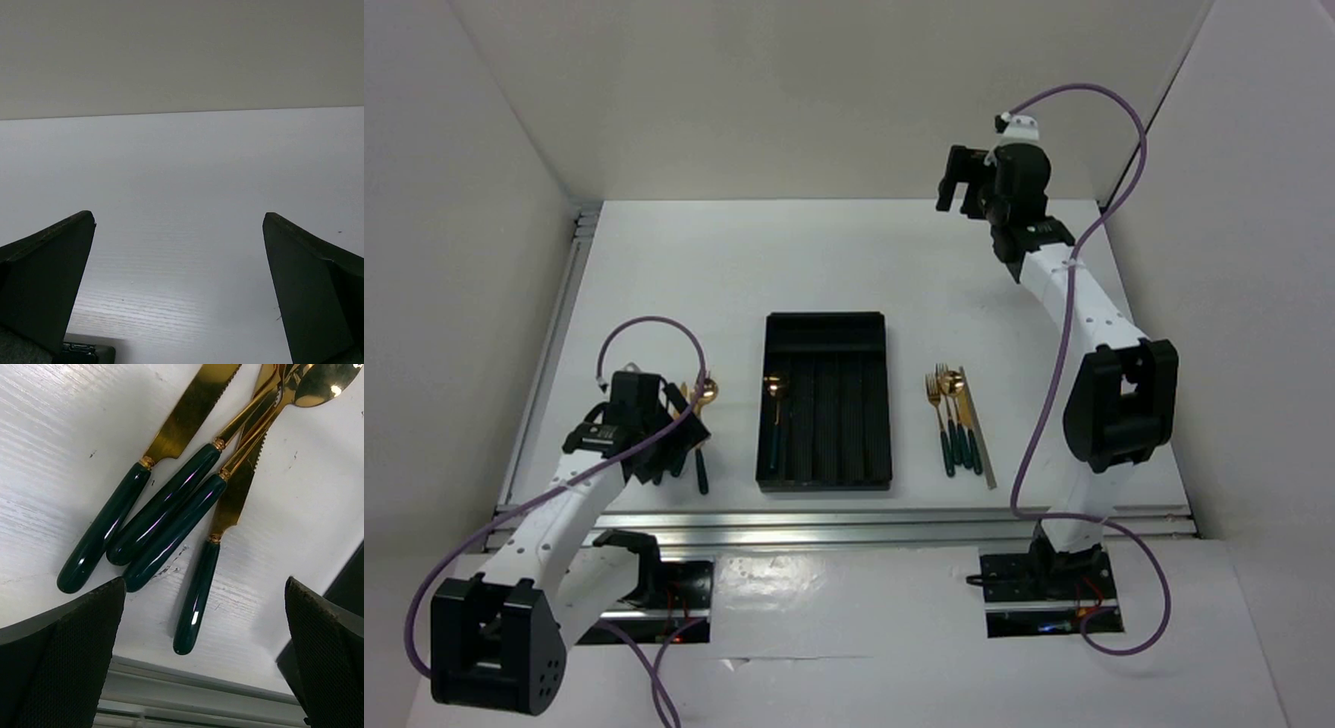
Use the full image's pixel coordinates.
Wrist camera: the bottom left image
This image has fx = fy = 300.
1. Determine how far the end effector tips are from the spoon at [329, 383]. Measure in mm.
129
